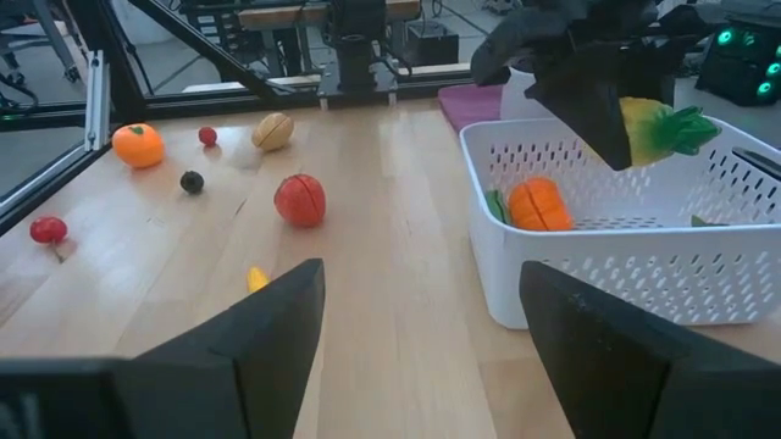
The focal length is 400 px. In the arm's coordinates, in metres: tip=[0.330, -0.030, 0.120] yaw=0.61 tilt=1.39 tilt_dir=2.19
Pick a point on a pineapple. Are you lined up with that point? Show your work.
Pineapple: pixel (668, 132)
Going straight down, the gripper lands: below the picture
Error right in the picture: about 0.157 m
Error up in the picture: about 0.146 m
Picture right, in the arm's axes = (cos(yaw), sin(yaw)) = (cos(0.61), sin(0.61)) = (0.820, 0.573)
Picture up, in the arm's axes = (-sin(yaw), cos(yaw)) = (-0.573, 0.820)
Move = error right * picture right + error up * picture up = 0.157 * (0.820, 0.573) + 0.146 * (-0.573, 0.820) = (0.045, 0.210) m
New position = tip + move = (0.330, -0.030) + (0.045, 0.210) = (0.375, 0.180) m
Length of the move = sqrt(0.045^2 + 0.210^2) = 0.215 m
Lined up (within 0.02 m)? 0.215 >= 0.02, so no
